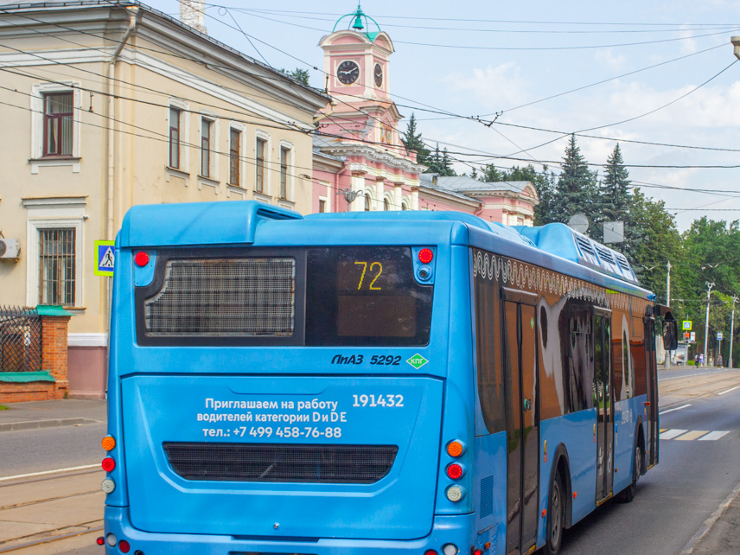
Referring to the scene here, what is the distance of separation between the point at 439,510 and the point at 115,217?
27.1m

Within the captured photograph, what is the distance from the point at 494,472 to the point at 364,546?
101 centimetres

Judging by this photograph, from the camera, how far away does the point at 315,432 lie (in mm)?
7165

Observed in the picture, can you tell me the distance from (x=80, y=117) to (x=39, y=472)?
1959 centimetres

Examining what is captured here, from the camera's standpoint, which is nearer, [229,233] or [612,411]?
[229,233]

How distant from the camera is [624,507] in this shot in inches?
525

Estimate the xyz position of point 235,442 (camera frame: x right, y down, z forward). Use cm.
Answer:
(-80, 98, 726)

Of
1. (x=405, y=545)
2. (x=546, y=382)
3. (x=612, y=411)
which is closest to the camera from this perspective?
(x=405, y=545)

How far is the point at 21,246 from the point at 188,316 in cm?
2783

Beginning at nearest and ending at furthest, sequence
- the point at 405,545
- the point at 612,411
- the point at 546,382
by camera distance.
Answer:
the point at 405,545 < the point at 546,382 < the point at 612,411

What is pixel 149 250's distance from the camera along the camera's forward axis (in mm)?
7540

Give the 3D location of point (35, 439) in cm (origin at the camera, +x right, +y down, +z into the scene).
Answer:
(-559, 271, 2057)

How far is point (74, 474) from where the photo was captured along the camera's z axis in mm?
15239

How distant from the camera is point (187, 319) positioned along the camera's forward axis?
746 centimetres

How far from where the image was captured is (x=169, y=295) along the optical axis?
24.6 ft

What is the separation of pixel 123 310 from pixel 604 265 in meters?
6.64

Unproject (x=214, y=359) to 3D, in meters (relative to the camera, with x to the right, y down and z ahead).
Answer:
(-0.93, 0.49, 7.35)

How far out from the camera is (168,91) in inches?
1391

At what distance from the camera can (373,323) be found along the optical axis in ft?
23.6

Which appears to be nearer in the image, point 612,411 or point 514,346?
point 514,346

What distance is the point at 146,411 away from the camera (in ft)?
24.4

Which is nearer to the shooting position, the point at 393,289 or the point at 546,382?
the point at 393,289

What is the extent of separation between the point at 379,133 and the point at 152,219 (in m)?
54.5
